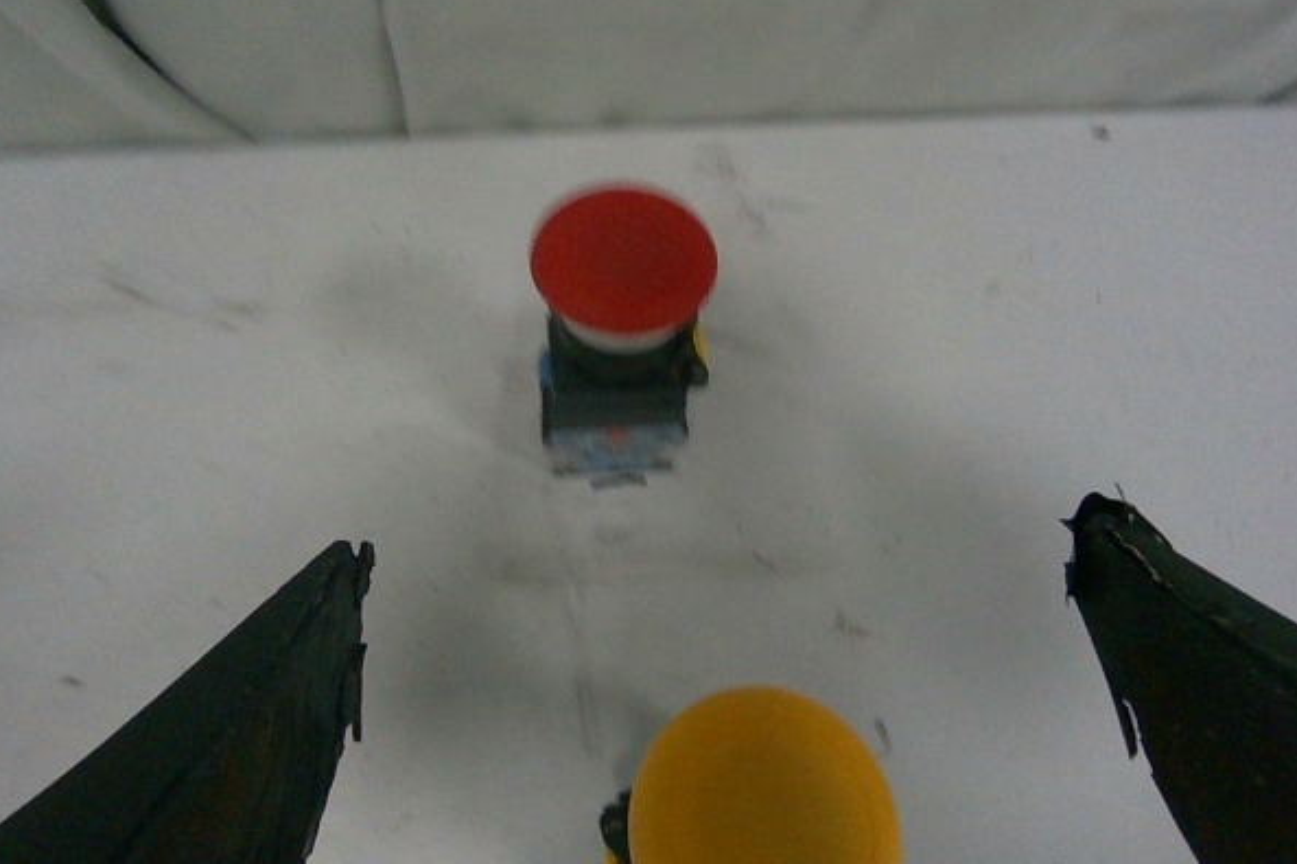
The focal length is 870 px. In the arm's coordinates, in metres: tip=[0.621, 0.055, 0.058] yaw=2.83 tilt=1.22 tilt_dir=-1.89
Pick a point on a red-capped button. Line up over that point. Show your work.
Red-capped button: pixel (622, 263)
Going straight down, the gripper lands at: (639, 787)
Offset right in the image ≈ -0.006 m
Offset up in the image ≈ 0.079 m
Image right, in the arm's axes = (cos(yaw), sin(yaw)) = (cos(2.83), sin(2.83)) = (-0.952, 0.307)
Image up, in the arm's axes = (-sin(yaw), cos(yaw)) = (-0.307, -0.952)
Move = offset right × image right + offset up × image up = -0.006 × (-0.952, 0.307) + 0.079 × (-0.307, -0.952) = (-0.019, -0.077) m
Goal = tip + move = (0.621, 0.055) + (-0.019, -0.077) = (0.602, -0.022) m
Length of the move = √((-0.019)² + (-0.077)²) = 0.079 m
Lined up to begin with (within 0.02 m)? 0.079 ≥ 0.02, so no
